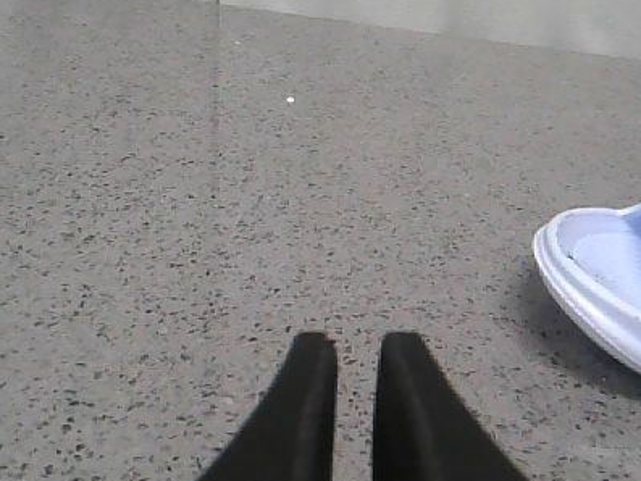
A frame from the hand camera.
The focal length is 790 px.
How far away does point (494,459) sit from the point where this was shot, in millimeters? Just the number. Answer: 82
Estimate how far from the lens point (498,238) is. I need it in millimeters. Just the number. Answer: 332
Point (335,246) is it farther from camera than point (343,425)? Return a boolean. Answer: true
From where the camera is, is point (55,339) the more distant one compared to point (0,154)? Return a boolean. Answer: false
